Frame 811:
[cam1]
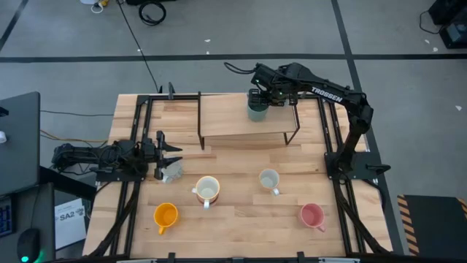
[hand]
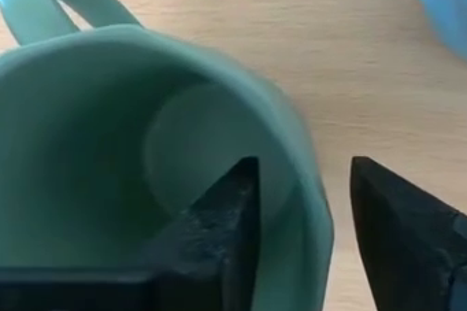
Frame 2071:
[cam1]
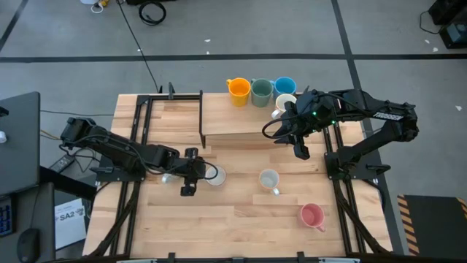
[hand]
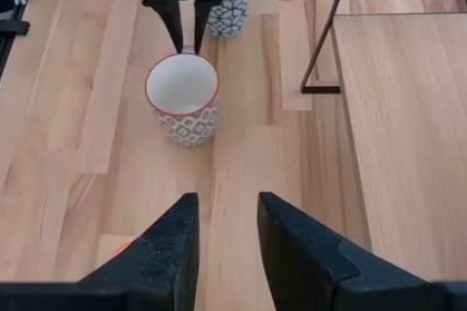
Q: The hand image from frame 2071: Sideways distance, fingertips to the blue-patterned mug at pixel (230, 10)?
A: About 3.7 centimetres to the right.
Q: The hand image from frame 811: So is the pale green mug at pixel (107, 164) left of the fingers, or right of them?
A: From what I can see, left.
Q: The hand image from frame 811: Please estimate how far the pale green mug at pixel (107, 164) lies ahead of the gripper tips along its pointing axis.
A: It's 3.9 centimetres.
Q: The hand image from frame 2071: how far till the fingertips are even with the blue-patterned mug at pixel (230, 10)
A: The blue-patterned mug at pixel (230, 10) is 43.9 centimetres ahead.
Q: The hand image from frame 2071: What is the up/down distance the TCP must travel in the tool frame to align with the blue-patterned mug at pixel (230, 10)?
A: Should be 5.3 centimetres up.
